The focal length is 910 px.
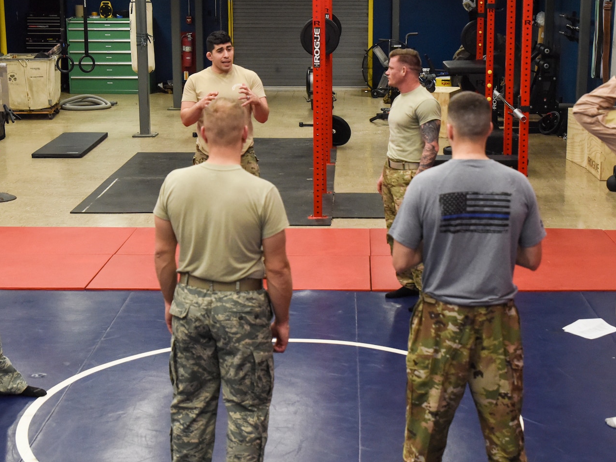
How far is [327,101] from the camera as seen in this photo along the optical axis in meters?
8.49

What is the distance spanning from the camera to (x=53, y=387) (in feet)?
17.2

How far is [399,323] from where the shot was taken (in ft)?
20.5

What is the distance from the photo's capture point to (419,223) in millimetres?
3505

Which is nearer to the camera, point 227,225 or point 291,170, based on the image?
point 227,225

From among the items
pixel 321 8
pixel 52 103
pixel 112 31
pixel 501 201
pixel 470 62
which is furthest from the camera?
pixel 112 31

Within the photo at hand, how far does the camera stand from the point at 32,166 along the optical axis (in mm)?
11533

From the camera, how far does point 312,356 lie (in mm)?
5680

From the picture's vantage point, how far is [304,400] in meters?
5.06

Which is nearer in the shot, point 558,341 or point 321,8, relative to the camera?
point 558,341

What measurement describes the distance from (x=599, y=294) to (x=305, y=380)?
268cm

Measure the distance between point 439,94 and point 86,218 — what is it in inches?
246

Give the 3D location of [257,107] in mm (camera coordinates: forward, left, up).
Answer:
(6779, 376, 917)

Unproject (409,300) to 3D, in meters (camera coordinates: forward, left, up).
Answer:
(6.71, -0.75, -0.51)

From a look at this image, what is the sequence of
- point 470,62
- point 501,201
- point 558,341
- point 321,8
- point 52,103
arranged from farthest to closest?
point 52,103, point 470,62, point 321,8, point 558,341, point 501,201

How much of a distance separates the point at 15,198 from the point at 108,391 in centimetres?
521

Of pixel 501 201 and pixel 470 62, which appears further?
pixel 470 62

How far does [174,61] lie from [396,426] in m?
13.1

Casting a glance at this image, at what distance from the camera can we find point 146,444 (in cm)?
460

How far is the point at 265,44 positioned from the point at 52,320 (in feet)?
46.1

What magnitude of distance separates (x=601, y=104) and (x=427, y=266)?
1.39 meters

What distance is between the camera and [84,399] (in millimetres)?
5092

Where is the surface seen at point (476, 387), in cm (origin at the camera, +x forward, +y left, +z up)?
(356, -66, -61)
